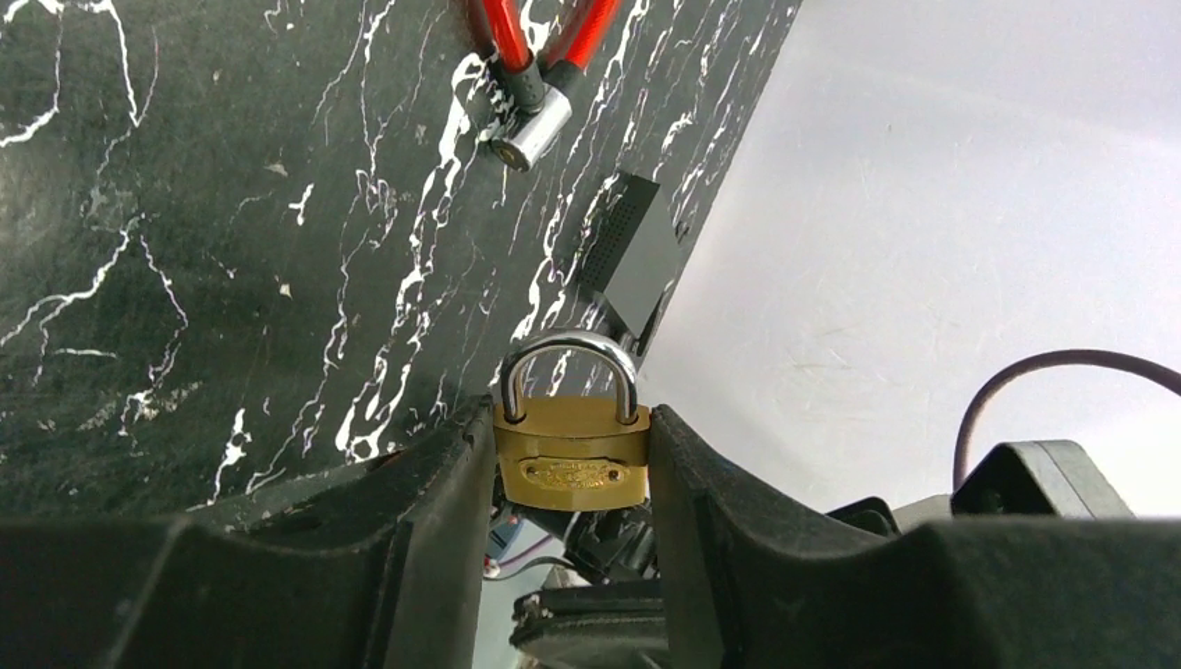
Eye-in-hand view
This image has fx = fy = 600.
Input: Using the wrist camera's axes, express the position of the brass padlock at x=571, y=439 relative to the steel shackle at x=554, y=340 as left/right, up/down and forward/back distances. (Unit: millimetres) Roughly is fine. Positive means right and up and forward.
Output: [4, -21, -2]
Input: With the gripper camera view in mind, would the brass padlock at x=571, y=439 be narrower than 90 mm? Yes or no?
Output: Yes.
